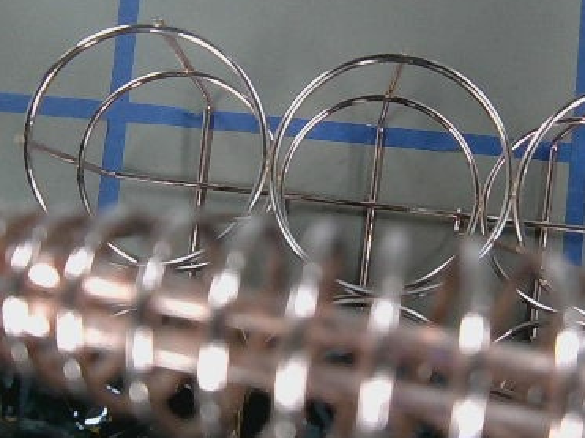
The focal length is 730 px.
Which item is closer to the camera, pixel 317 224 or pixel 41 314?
pixel 41 314

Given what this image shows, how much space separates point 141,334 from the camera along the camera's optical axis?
0.152 meters

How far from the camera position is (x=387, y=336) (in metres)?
0.147

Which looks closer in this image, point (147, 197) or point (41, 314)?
point (41, 314)

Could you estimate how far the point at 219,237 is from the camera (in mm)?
371

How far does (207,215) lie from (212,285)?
211 mm

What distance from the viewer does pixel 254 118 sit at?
375mm

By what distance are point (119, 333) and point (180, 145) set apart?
0.232 meters

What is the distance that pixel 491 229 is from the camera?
35.7 cm

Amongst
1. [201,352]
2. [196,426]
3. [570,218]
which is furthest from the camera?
[570,218]

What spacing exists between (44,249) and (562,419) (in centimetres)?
11.4

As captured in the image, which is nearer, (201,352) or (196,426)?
(201,352)

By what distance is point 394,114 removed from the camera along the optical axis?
0.370 m

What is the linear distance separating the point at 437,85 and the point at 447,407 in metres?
0.257

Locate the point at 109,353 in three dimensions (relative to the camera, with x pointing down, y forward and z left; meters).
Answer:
(0.028, 0.154, 0.038)

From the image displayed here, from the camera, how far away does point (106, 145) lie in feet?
1.244

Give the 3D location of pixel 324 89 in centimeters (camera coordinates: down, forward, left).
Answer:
(-6.6, 37.4, -1.6)

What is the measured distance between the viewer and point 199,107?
1.237ft

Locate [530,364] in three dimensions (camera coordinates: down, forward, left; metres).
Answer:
(0.029, 0.142, -0.048)

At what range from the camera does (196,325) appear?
0.152 m

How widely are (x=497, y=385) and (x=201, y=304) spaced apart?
6.3 centimetres

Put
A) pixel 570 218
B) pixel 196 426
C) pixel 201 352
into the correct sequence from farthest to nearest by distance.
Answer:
pixel 570 218 → pixel 196 426 → pixel 201 352

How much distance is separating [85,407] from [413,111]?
0.761ft
